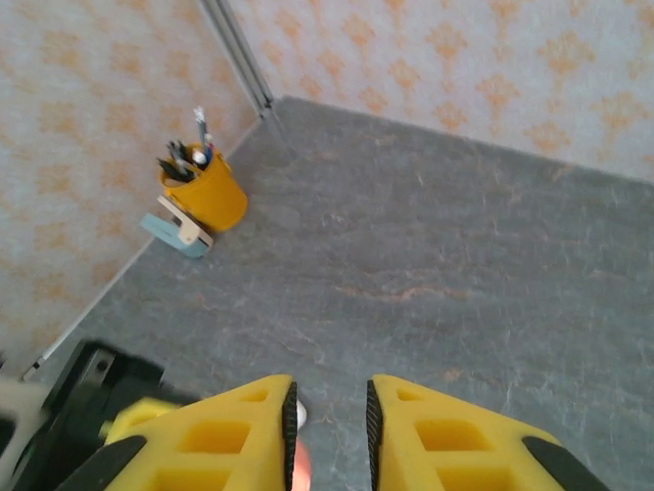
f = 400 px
**Question:** distance from point (231, 428) to point (263, 166)? (in cm) Digits only.
**Answer:** 69

**Question:** distance from point (120, 87) to point (576, 305)? (in cm) Digits only.
**Answer:** 73

**Question:** distance from point (572, 27) to point (593, 338)? (in cm) Digits only.
**Answer:** 33

